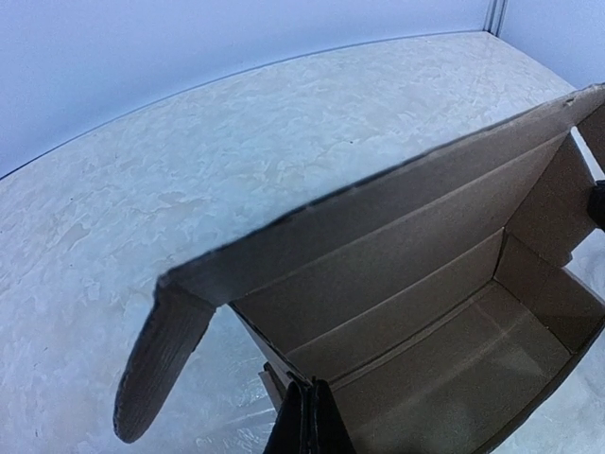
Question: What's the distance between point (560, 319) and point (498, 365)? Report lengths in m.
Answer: 0.057 m

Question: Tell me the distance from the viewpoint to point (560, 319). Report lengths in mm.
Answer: 183 mm

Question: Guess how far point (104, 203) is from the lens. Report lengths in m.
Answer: 0.301 m

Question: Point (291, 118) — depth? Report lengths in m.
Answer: 0.359 m

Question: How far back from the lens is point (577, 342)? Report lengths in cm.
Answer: 17.5 cm

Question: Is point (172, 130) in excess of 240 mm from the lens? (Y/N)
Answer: Y

